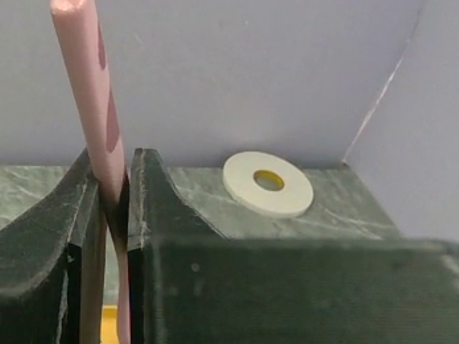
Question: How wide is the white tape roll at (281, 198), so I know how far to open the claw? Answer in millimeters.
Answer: About 118 mm.

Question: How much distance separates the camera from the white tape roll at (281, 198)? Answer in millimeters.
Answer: About 733 mm.

